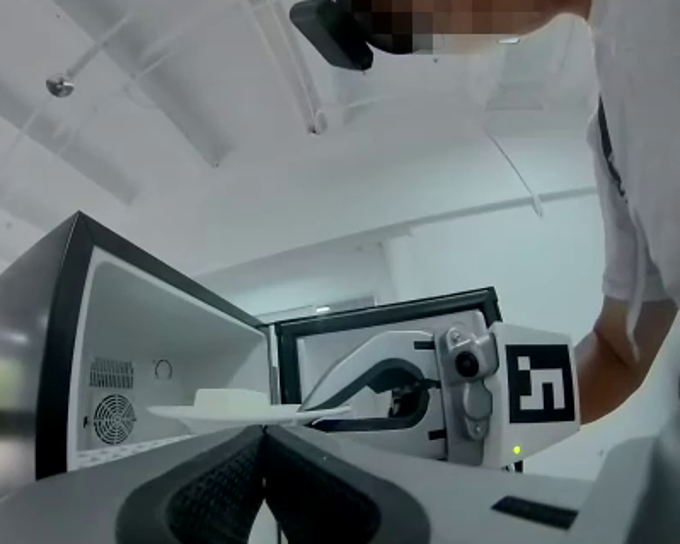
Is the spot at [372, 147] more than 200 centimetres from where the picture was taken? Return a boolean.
true
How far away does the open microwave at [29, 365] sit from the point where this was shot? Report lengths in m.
0.080 metres from the camera.
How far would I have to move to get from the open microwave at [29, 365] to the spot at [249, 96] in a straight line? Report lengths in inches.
That's roughly 109.7 inches.
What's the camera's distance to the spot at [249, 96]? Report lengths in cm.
215.8 centimetres, roughly.
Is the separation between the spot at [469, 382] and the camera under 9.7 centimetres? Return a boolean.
false
